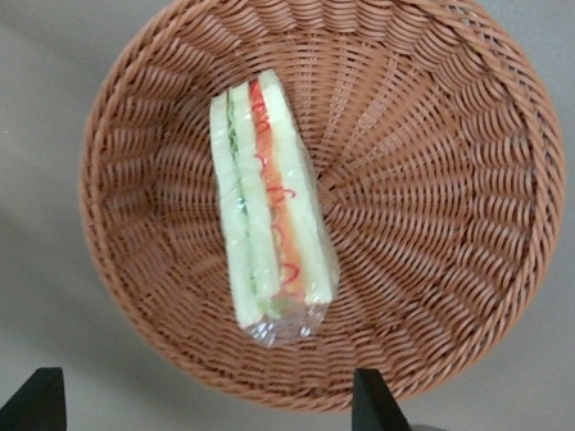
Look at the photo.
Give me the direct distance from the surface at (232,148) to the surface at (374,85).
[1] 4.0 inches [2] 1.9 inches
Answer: [1] 4.0 inches
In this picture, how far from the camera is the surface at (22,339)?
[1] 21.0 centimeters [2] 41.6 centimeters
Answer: [2] 41.6 centimeters
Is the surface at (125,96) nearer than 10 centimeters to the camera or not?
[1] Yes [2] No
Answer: [2] No
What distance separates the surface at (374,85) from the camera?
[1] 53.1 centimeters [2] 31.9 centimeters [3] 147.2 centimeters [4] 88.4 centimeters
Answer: [2] 31.9 centimeters
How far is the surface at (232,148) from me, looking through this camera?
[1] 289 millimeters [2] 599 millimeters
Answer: [1] 289 millimeters
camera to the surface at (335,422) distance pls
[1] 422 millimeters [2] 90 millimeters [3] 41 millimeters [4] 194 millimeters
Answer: [1] 422 millimeters
